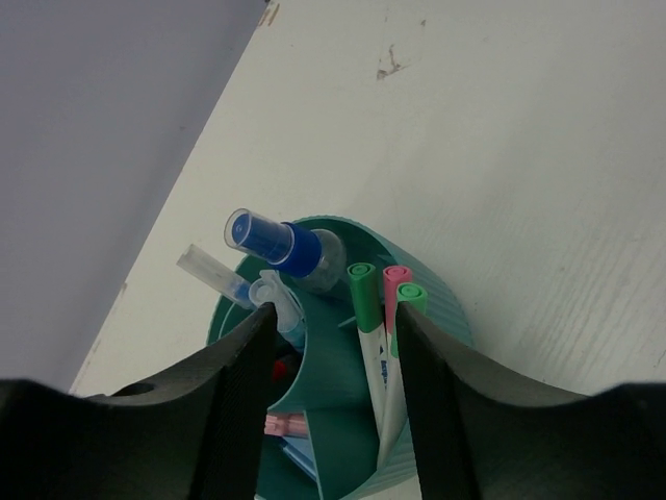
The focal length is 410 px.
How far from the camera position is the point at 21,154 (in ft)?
1.47

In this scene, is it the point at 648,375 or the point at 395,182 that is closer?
the point at 648,375

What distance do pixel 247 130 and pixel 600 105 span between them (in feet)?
1.16

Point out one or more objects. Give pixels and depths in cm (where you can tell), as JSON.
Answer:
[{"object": "pink highlighter", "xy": [283, 424], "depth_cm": 21.8}, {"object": "clear blue-capped tube", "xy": [276, 242]}, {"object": "pink pen", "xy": [393, 286], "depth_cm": 17.1}]

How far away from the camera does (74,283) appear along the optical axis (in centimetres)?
53.5

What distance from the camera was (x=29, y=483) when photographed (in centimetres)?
3.8

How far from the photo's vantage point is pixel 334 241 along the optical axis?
0.20 meters

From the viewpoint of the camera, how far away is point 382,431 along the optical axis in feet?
0.59

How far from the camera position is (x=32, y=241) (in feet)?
1.59

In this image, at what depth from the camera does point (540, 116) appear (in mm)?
268

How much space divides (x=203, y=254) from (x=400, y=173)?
0.18m

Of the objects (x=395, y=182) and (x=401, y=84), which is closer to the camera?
(x=395, y=182)

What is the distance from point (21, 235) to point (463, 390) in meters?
0.57

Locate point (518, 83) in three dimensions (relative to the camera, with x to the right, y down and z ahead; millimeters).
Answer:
(124, -121, 284)

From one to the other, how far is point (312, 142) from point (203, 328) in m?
0.22

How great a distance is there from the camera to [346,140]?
14.60 inches

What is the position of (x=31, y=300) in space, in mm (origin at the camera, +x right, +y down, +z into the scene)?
(-389, 55, 509)

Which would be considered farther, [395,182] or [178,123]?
[178,123]
